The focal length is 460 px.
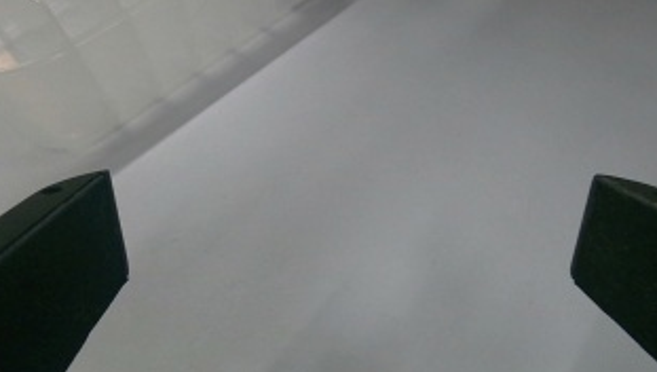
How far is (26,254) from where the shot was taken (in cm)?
6.4

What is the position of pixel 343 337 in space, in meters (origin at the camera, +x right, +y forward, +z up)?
(0.005, 0.147, -0.049)

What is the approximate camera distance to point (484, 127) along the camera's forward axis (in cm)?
20.5

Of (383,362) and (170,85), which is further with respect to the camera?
(170,85)

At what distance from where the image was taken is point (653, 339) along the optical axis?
7.0cm

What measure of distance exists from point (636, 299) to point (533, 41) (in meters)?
0.203

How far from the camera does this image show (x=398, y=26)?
25.8 centimetres

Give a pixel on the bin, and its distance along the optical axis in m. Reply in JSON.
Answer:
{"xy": [83, 41], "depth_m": 0.176}

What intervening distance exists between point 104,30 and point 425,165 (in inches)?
5.52

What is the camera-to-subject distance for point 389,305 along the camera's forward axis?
15.3 cm

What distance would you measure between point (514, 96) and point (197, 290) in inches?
6.51

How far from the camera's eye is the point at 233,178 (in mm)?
193

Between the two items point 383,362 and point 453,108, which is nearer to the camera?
point 383,362

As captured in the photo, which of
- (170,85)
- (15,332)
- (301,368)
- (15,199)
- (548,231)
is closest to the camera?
(15,332)

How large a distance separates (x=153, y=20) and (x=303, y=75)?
7.5 cm

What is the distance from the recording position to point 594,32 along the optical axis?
0.808 feet

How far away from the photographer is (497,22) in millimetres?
257

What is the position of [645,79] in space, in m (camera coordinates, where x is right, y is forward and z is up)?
(0.150, 0.221, 0.050)
